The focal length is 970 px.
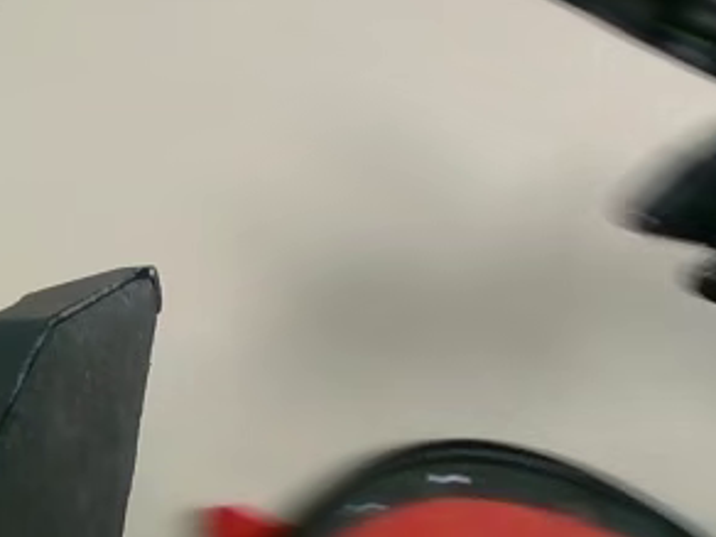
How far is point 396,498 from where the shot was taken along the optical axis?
286 mm

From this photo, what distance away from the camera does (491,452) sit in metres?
0.31

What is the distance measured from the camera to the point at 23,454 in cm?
7.2

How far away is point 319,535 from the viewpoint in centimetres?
26.6

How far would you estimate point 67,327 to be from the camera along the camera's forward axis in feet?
0.27

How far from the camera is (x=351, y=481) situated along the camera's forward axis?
0.28 meters

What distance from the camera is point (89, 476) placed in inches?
3.31
